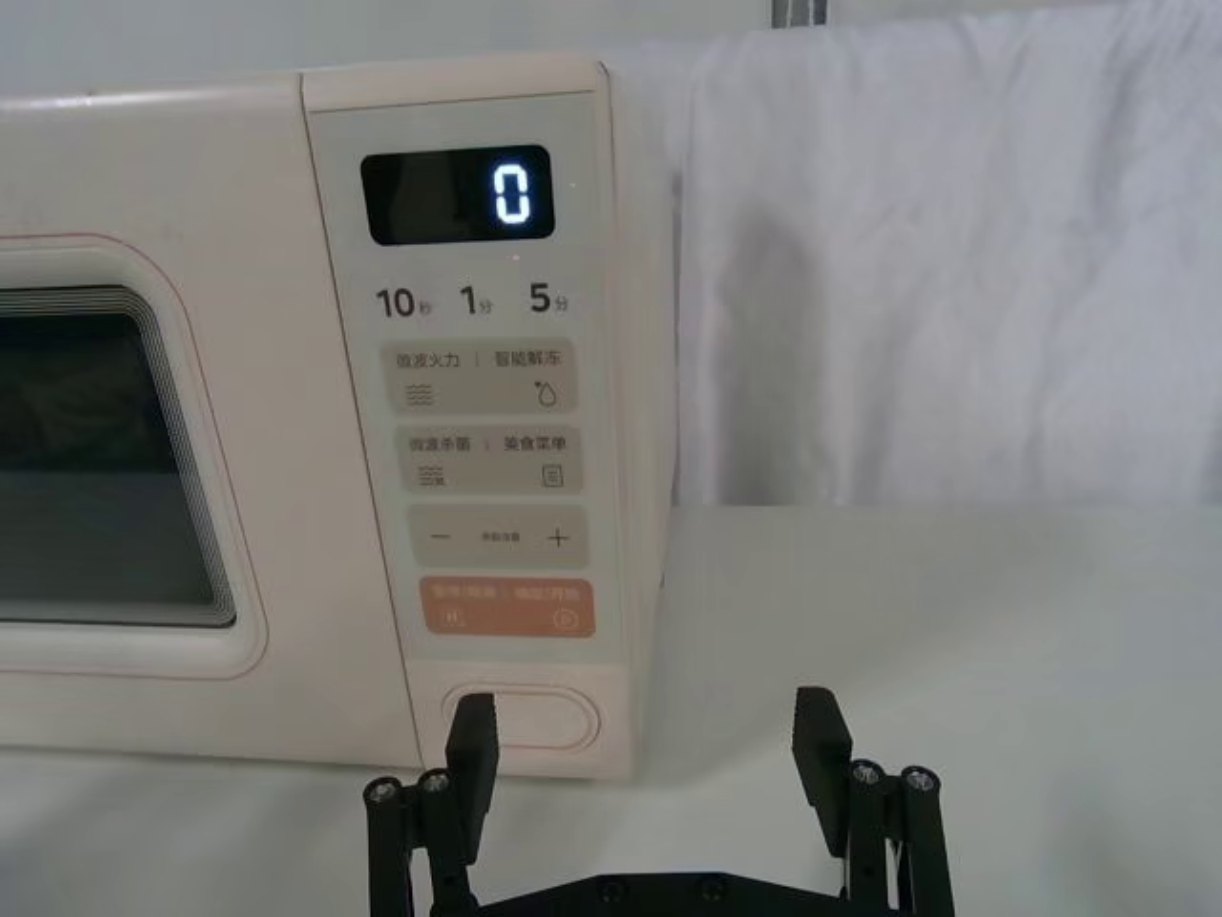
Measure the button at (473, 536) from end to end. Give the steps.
Physical size ≈ 5.8 cm
Edges: (411, 536), (587, 536)
Size in pixels = 587 - 411 = 176 px
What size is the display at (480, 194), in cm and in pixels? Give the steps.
Physical size ≈ 5.2 cm
Edges: (365, 201), (551, 190)
Size in pixels = √((551 - 365)² + (201 - 190)²) = 186 px
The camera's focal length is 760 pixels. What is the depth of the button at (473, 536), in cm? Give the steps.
Depth = focal length · physical size / size in pixels = 760 · 5.8 / 176 = 25.0 cm
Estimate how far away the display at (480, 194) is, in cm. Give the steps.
Depth = focal length · physical size / size in pixels = 760 · 5.2 / 186 = 21.2 cm
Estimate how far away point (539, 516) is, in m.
0.24
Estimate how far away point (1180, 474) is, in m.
0.56
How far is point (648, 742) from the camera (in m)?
0.32
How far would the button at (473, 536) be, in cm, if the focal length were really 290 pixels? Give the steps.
Depth = focal length · physical size / size in pixels = 290 · 5.8 / 176 = 9.6 cm
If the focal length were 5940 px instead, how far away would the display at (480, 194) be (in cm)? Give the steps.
Depth = focal length · physical size / size in pixels = 5940 · 5.2 / 186 = 166.1 cm
